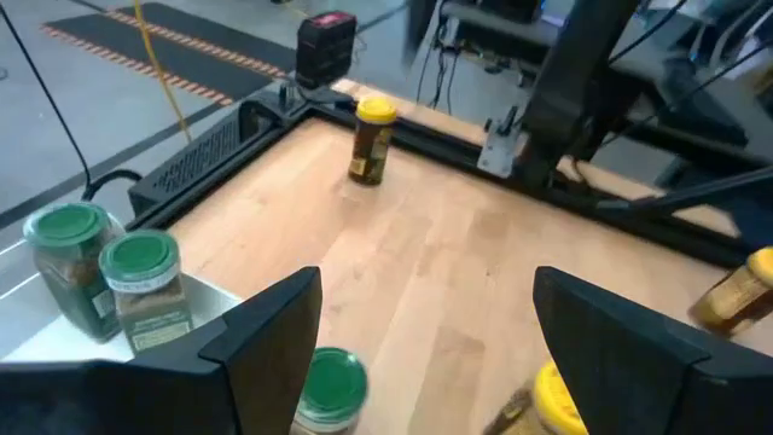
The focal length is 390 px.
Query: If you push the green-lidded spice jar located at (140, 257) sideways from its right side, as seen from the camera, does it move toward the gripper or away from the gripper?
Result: Away from the gripper
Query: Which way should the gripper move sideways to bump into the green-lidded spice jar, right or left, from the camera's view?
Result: Left
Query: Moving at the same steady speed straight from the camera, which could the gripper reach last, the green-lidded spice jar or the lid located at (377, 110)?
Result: The lid
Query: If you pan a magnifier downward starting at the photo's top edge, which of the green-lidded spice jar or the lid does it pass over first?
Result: The lid
